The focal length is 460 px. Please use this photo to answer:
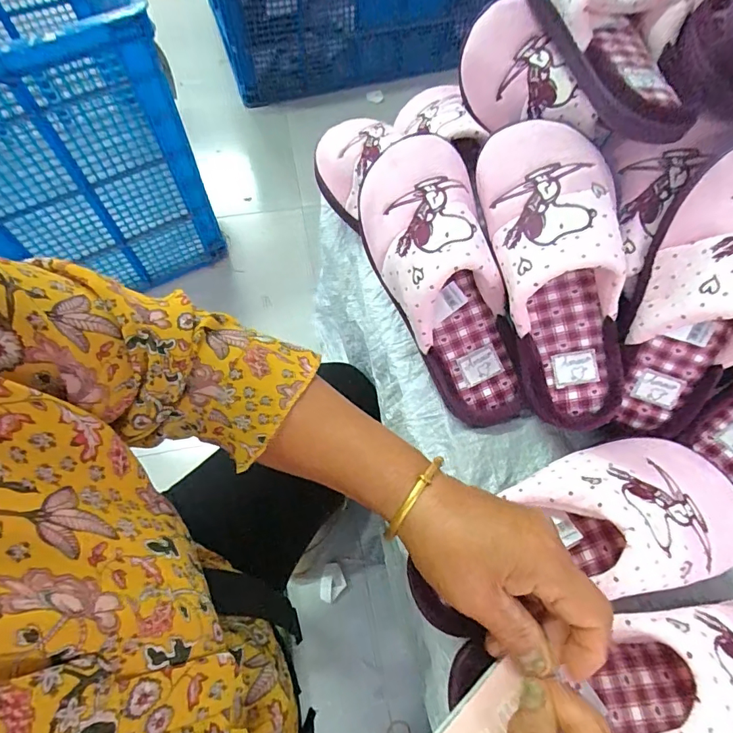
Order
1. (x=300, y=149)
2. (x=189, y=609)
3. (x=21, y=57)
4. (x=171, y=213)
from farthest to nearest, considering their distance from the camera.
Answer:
(x=300, y=149) > (x=171, y=213) > (x=21, y=57) > (x=189, y=609)

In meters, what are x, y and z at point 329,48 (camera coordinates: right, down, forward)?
(-0.104, -0.909, 1.307)

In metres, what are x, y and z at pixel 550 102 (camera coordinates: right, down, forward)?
(0.150, -0.215, 0.373)

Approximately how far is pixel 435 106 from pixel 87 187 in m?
0.637

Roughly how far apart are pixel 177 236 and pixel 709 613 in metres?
1.039

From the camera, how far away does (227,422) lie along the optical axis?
0.302 meters

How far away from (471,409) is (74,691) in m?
0.300

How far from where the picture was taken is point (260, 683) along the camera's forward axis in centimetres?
29.2

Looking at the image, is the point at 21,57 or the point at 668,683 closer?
the point at 668,683

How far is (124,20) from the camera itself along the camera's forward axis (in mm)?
599

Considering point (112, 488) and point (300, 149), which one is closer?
point (112, 488)

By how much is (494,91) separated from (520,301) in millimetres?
200

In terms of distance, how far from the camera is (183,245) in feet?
3.336

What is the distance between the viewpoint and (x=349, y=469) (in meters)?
0.286

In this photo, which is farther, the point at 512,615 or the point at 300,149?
the point at 300,149

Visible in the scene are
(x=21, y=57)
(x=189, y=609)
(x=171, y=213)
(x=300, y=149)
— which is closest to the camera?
(x=189, y=609)

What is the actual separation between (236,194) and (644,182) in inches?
55.41

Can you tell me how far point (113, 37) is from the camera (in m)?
0.633

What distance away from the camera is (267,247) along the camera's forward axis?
3.695ft

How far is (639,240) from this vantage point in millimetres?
359

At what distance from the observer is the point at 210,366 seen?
0.295 meters

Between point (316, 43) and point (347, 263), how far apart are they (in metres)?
1.141

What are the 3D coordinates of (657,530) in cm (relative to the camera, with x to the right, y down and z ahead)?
(17.8, 10.1, 28.1)
